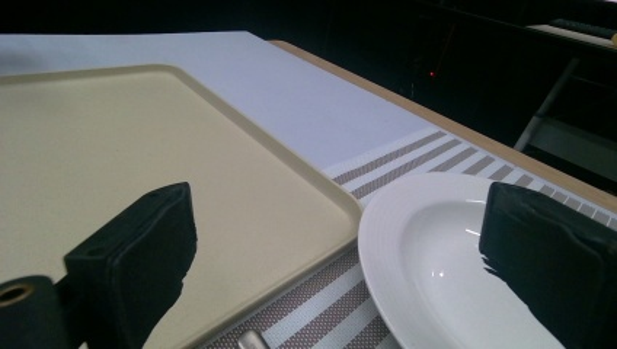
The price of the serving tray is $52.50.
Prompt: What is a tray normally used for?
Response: It is used for carrying or holding food, dishes and other items.

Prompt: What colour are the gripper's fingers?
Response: Black

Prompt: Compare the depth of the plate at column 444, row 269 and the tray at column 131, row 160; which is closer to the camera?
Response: plate

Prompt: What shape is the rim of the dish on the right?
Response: Round

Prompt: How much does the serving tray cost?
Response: The serving tray costs $52.50.

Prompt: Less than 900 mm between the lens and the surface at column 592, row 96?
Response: no

